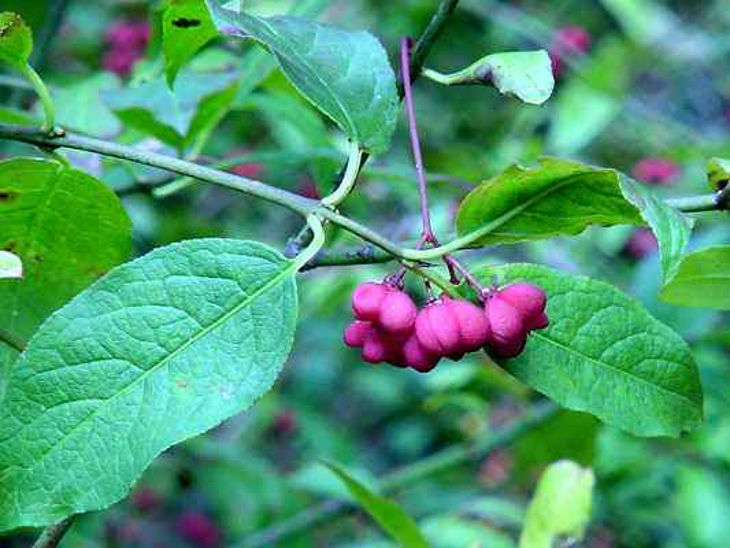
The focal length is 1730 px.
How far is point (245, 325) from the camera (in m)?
0.306
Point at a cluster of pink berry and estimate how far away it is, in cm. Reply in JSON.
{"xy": [441, 325], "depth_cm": 31.1}
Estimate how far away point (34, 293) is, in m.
0.334
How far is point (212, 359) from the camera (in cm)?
30.0
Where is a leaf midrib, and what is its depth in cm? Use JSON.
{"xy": [162, 363], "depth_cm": 30.0}
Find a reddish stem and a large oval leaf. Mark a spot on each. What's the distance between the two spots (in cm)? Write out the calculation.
Reddish stem: at (422, 174), depth ≈ 33.4 cm
Large oval leaf: at (569, 207), depth ≈ 31.3 cm
Gap across the image ≈ 2.7 cm
Depth gap = 33.4 - 31.3 = 2.1 cm
Straight-line distance = √(gap across the image² + depth gap²) = √(2.7² + 2.1²) = 3.4 cm
